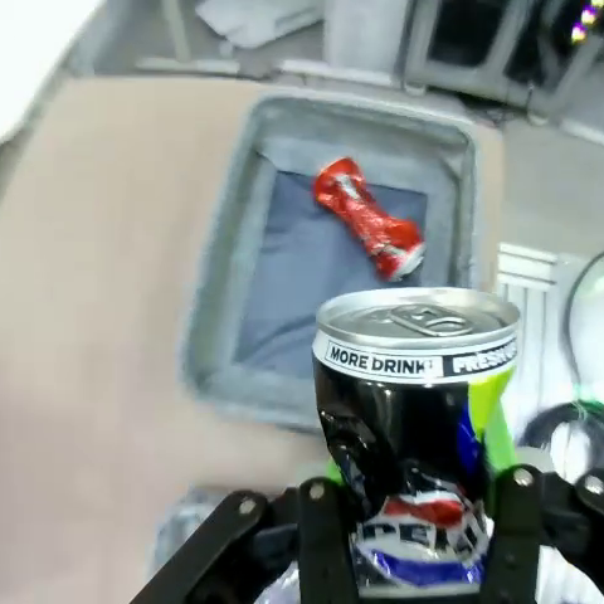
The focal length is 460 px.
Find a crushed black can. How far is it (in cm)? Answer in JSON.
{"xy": [419, 415], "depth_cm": 9.7}
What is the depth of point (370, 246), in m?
0.412
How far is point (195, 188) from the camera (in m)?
0.461
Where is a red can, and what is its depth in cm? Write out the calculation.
Location: (369, 220)
Edge pixels: (327, 166), (414, 269)
Size in the image = sqrt((414 - 327)**2 + (269 - 166)**2) = 135 px
Actual size ~ 12.6 cm
Depth = focal length * actual size / size in the image = 460 * 12.6 / 135 = 42.9 cm
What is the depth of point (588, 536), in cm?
8.5
